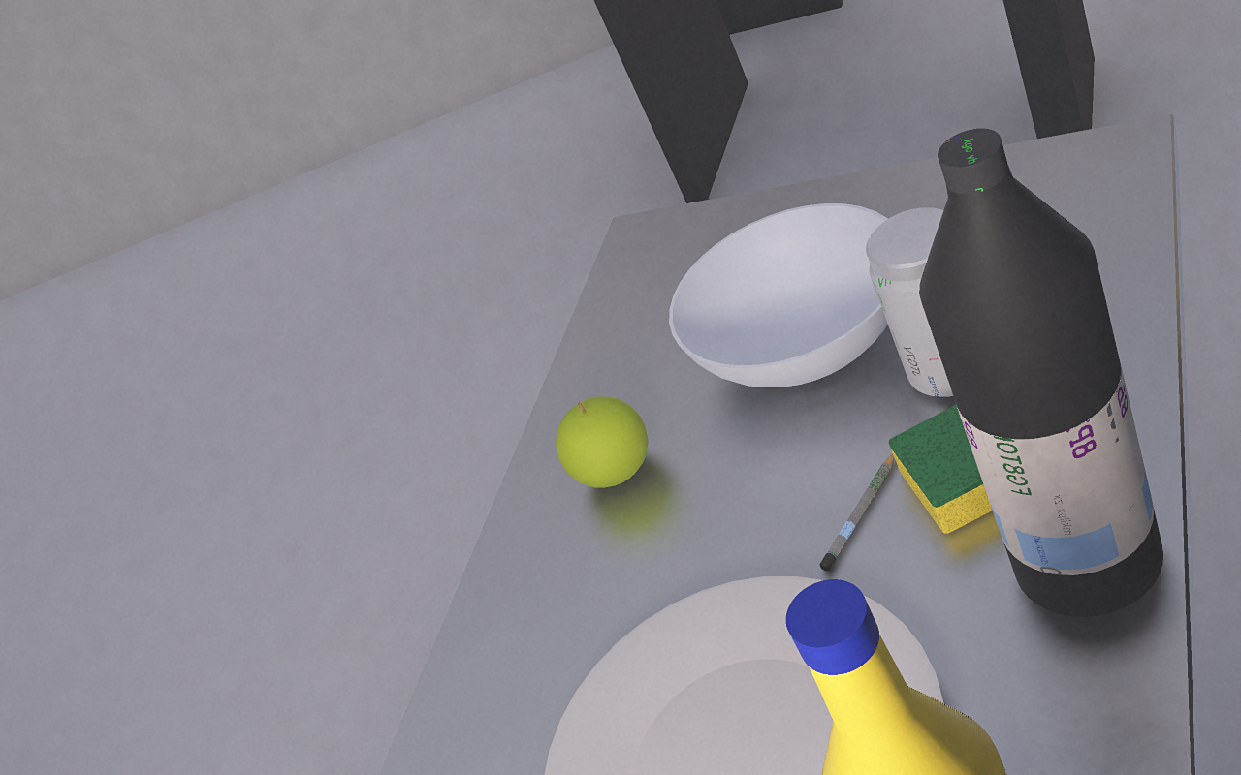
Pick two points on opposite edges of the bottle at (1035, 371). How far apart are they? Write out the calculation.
Actual span ~ 8.4 cm
Opposite edges: (952, 391), (1117, 353)
Span in the image = sqrt((1117 - 952)**2 + (391 - 353)**2) = 169 px
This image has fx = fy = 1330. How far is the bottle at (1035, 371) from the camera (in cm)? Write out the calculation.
Depth = focal length * actual span / span in the image = 1330 * 8.4 / 169 = 66.1 cm
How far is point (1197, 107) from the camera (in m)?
2.068
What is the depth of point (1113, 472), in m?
0.716
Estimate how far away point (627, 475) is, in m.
1.013
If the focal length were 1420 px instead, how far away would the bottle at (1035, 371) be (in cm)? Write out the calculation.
Depth = focal length * actual span / span in the image = 1420 * 8.4 / 169 = 70.6 cm
